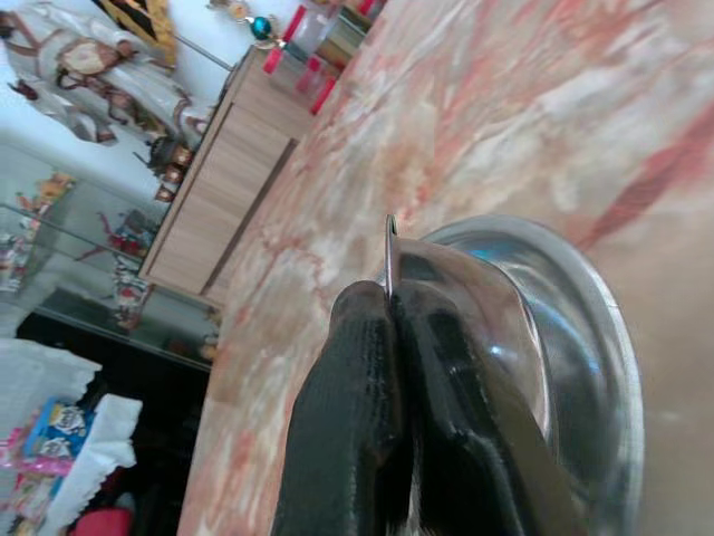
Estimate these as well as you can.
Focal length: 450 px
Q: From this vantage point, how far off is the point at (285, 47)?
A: It's about 142.3 centimetres away.
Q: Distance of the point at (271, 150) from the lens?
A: Approximately 111.2 centimetres.
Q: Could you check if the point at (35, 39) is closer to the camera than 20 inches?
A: Nope.
